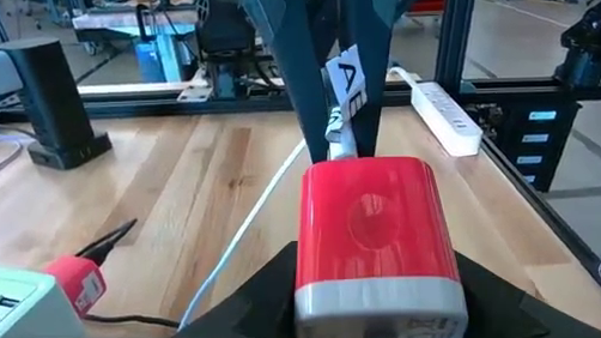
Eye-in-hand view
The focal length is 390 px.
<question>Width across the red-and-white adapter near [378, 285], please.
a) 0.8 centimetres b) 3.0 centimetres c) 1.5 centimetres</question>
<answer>b) 3.0 centimetres</answer>
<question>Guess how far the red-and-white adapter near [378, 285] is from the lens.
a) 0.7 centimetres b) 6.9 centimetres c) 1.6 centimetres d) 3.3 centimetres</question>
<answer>b) 6.9 centimetres</answer>
